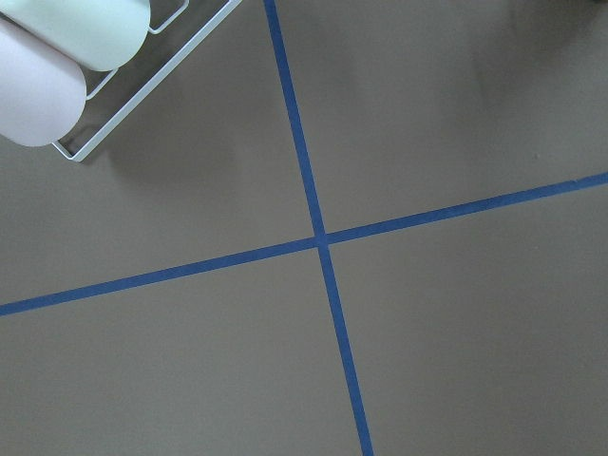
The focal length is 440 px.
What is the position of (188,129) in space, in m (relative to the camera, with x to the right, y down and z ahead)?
(-0.105, -0.092, 0.401)

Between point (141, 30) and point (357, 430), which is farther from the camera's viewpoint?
point (357, 430)

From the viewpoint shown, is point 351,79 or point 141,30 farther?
point 351,79

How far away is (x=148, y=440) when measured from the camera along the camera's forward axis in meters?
0.401

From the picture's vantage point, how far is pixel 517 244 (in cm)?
39.1

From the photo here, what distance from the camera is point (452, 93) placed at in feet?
1.291

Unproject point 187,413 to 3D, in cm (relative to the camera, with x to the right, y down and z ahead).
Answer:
(-10.6, 16.6, 40.0)

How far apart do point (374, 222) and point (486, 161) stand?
0.113m

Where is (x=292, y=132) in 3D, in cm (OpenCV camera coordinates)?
(-1.1, -8.8, 39.8)

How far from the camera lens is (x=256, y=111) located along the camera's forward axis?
0.399 metres

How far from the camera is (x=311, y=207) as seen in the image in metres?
0.397

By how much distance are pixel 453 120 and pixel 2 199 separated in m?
0.417

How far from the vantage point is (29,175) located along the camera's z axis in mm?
405

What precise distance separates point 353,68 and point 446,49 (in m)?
0.083

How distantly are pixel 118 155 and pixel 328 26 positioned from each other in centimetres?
22.3

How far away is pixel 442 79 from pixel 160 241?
0.959ft

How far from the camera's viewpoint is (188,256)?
1.313 ft

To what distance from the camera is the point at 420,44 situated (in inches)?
15.52

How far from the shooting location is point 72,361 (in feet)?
1.323

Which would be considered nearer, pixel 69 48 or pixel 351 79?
pixel 69 48

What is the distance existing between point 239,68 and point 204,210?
0.432ft
